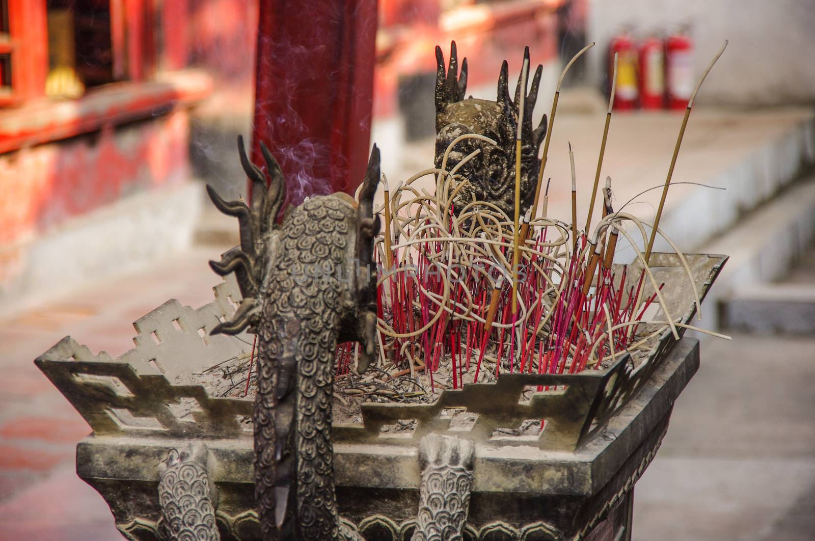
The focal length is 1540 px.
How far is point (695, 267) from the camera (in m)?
2.342
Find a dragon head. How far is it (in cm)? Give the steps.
Pixel: (269, 242)
Endpoints: (207, 187), (375, 314)
Apparent span = √((375 - 207)² + (314 - 187)²) = 211 px
Physical span ≈ 25.8 cm
Depth = focal length × physical span / apparent span = 1540 × 25.8 / 211 = 188.3 cm
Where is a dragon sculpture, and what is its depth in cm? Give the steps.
Pixel: (492, 126)
Endpoints: (453, 42), (521, 213)
Apparent span = √((521 - 453)² + (213 - 42)²) = 184 px
Physical span ≈ 28.0 cm
Depth = focal length × physical span / apparent span = 1540 × 28.0 / 184 = 234.3 cm
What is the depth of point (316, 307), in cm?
183.9
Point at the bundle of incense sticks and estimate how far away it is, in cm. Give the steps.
Pixel: (509, 283)
Endpoints: (379, 293), (688, 270)
Apparent span = √((688 - 379)² + (293 - 270)²) = 310 px
Physical span ≈ 45.1 cm
Depth = focal length × physical span / apparent span = 1540 × 45.1 / 310 = 224.0 cm
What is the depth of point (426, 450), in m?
1.914
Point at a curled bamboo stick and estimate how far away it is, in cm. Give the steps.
Pixel: (676, 153)
Endpoints: (646, 264), (725, 39)
Apparent span = √((725 - 646)² + (264 - 39)²) = 238 px
Physical span ≈ 32.9 cm
Depth = focal length × physical span / apparent span = 1540 × 32.9 / 238 = 212.9 cm
